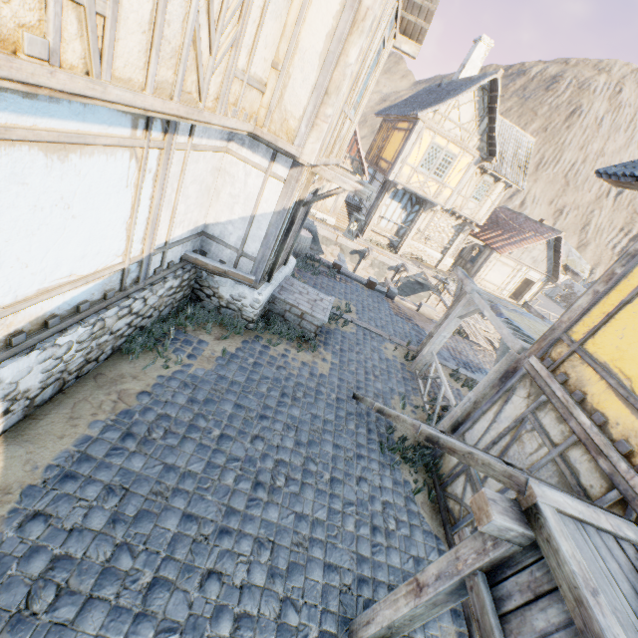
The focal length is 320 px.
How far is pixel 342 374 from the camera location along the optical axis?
26.2 feet

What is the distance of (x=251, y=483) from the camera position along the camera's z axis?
15.6 ft

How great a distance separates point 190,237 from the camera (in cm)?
657

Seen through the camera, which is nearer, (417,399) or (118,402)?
(118,402)

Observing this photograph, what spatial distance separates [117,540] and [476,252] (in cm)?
2629

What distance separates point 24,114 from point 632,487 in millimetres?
6852

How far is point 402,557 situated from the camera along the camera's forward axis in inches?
192

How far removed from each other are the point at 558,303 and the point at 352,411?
4428 cm

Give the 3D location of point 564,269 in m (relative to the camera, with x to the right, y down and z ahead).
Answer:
(31.75, -6.38, 41.22)

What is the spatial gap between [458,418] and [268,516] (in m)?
4.17

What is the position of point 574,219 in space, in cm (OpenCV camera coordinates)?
(4837, -1876, 6034)

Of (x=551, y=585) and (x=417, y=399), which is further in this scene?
(x=417, y=399)

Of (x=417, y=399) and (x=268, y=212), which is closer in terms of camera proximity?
(x=268, y=212)

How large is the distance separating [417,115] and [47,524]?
733 inches

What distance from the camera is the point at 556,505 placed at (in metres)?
2.46

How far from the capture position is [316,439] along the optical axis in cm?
599

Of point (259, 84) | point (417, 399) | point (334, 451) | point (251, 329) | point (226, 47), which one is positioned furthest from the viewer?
point (417, 399)

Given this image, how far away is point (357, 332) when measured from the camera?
33.3ft

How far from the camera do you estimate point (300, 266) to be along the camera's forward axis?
12.1 m

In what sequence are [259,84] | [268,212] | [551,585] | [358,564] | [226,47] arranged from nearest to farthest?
[551,585] < [226,47] < [358,564] < [259,84] < [268,212]

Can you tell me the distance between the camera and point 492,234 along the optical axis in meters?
25.8

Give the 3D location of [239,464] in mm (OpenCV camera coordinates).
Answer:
(-1227, 2245, 4938)

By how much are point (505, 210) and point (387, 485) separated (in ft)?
98.9
